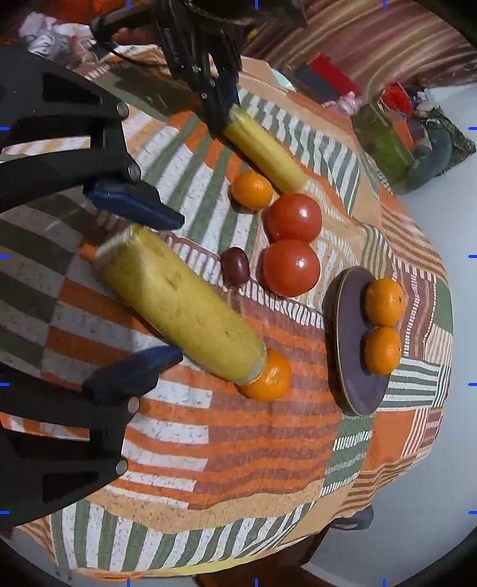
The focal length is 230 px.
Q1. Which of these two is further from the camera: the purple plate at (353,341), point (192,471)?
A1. the purple plate at (353,341)

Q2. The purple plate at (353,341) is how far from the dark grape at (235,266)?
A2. 189 mm

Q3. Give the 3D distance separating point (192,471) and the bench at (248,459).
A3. 53 mm

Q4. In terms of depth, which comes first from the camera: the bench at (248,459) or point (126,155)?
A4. point (126,155)

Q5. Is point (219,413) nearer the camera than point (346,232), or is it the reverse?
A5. point (219,413)

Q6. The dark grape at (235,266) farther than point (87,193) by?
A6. 89 mm

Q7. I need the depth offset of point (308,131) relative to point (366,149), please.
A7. -545 mm

